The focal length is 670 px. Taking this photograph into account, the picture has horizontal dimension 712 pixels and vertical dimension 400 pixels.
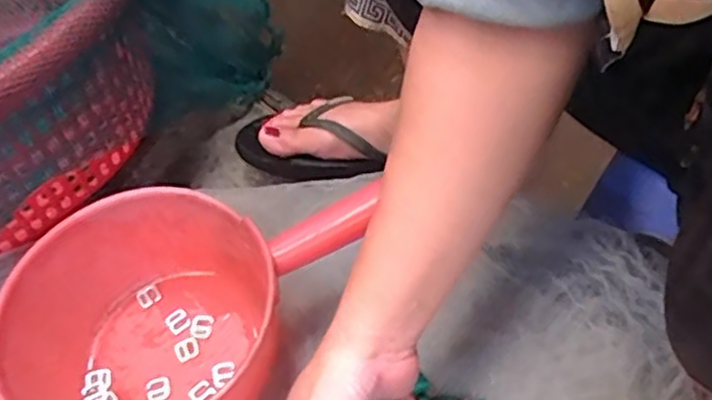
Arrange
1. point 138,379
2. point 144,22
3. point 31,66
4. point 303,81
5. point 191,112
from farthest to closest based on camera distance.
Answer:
point 303,81
point 191,112
point 144,22
point 138,379
point 31,66

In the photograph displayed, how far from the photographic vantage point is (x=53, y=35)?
1.590 feet

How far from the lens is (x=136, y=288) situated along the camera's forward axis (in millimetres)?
555

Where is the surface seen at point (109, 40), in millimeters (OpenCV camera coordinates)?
(-194, -126, 540)

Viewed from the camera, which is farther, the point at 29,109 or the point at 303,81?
the point at 303,81

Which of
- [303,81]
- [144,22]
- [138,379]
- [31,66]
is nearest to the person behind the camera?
[31,66]

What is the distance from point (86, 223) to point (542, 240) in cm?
35.8

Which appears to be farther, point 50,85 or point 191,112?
point 191,112

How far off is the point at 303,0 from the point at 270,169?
0.51 metres

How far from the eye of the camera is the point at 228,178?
650 millimetres

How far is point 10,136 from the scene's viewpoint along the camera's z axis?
0.50 m

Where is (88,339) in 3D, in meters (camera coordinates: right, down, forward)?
(-0.211, 0.110, 0.536)

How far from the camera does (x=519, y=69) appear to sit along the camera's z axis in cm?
33.1

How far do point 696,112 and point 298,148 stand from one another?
0.35 metres

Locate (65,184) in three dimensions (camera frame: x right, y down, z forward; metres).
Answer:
(-0.257, -0.014, 0.603)

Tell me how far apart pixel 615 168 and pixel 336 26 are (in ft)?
1.79

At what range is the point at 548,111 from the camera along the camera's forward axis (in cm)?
34.8

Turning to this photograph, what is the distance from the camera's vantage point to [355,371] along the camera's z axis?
380 millimetres

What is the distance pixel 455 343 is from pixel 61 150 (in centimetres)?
35.3

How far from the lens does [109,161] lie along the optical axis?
0.63 metres

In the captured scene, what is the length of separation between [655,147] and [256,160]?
331 millimetres

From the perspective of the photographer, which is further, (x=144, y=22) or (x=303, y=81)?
(x=303, y=81)

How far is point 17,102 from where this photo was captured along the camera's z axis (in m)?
0.48
